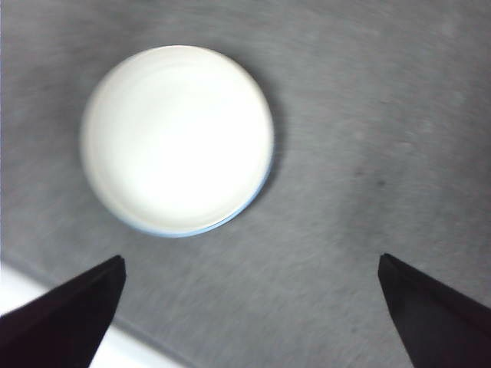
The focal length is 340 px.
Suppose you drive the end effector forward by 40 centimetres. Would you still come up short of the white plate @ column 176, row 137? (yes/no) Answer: No
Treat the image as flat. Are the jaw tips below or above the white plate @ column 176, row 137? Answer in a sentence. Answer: In the image, the jaw tips are below the white plate @ column 176, row 137.
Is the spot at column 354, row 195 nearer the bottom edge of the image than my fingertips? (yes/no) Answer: No.
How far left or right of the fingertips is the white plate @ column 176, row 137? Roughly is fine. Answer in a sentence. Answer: I need to move sideways to line up with the white plate @ column 176, row 137, and the move is 9 centimetres to the left.
